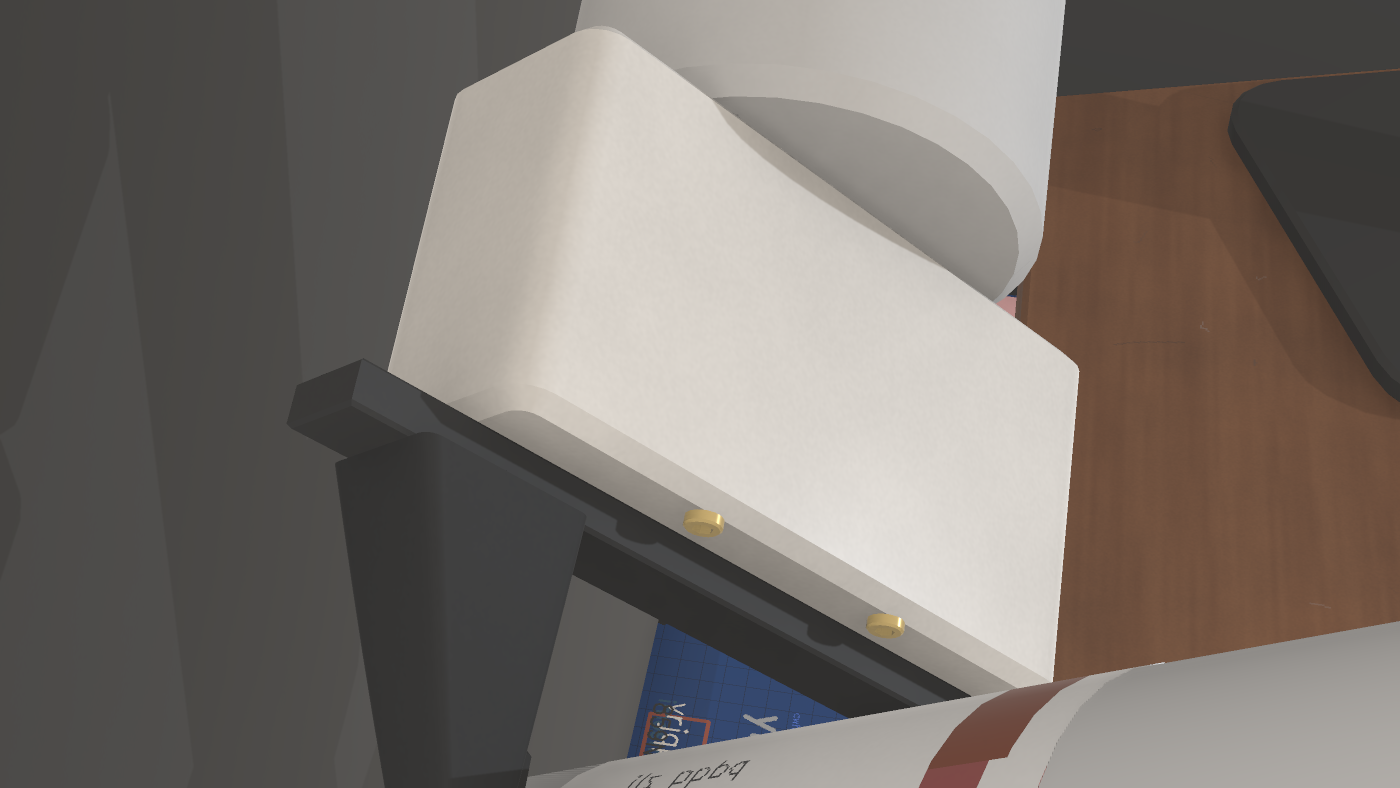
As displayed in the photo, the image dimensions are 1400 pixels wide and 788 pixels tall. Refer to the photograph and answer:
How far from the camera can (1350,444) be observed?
66.0cm

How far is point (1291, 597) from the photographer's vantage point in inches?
24.16

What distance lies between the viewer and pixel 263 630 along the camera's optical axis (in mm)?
508

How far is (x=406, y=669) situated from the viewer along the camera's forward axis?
248 mm

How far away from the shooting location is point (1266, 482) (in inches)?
25.46

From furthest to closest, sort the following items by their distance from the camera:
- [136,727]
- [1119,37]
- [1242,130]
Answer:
[1242,130] > [1119,37] > [136,727]

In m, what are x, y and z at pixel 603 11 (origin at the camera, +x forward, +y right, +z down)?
(0.307, -0.013, -0.052)

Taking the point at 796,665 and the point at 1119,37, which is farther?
the point at 1119,37

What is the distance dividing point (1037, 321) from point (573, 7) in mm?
221

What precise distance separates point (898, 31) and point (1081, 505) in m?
0.365

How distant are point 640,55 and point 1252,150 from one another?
1.684 ft

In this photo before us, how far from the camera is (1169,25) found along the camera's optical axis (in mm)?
646

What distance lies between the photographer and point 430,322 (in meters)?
0.271

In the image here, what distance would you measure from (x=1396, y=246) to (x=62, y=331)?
479 mm

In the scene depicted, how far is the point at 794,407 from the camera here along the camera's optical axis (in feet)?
0.927

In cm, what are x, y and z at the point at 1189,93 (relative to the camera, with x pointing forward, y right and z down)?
(79.0, 17.2, -10.6)

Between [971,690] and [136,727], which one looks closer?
[971,690]

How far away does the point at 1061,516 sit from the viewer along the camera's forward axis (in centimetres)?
31.8

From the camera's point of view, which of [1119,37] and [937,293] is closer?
[937,293]

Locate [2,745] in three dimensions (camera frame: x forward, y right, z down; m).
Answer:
(0.362, -0.113, 0.057)

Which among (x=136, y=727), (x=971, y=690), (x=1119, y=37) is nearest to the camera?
(x=971, y=690)

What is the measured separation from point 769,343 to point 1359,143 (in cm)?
52.4

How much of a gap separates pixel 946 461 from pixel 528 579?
0.237 ft
